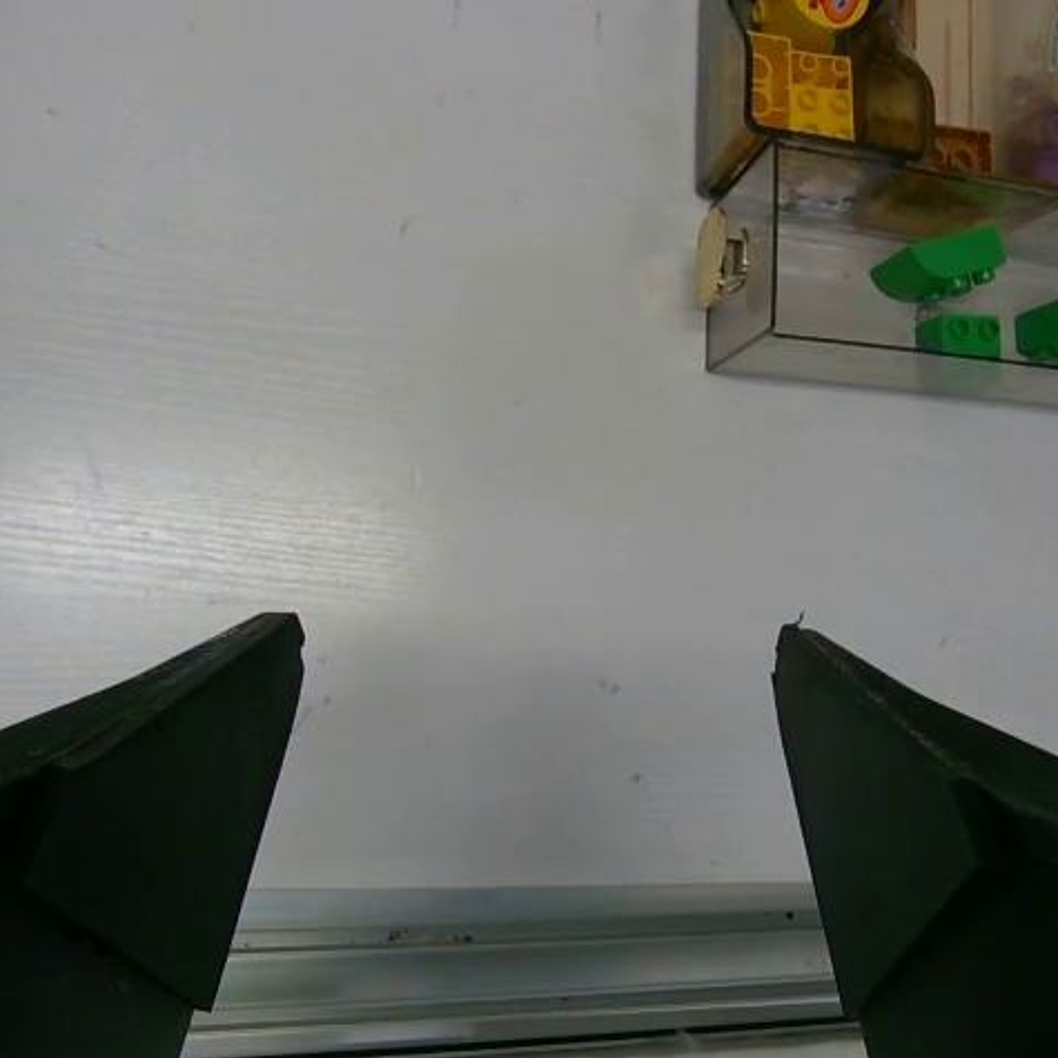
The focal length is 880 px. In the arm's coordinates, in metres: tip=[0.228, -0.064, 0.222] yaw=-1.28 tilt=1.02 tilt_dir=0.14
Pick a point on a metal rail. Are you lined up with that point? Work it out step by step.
Metal rail: at (524, 970)
Spot straight below the gripper: (424, 642)
Error right in the picture ~ 0.045 m
Error up in the picture ~ -0.135 m
Picture right, in the arm's axes = (cos(yaw), sin(yaw)) = (cos(-1.28), sin(-1.28)) = (0.287, -0.958)
Picture up, in the arm's axes = (-sin(yaw), cos(yaw)) = (0.958, 0.287)
Move = error right * picture right + error up * picture up = 0.045 * (0.287, -0.958) + (-0.135) * (0.958, 0.287) = (-0.116, -0.082) m
Goal = tip + move = (0.228, -0.064) + (-0.116, -0.082) = (0.112, -0.146) m
Distance to move = sqrt((-0.116)**2 + (-0.082)**2) = 0.142 m
Lined up (within 0.02 m)? 0.142 >= 0.02, so no
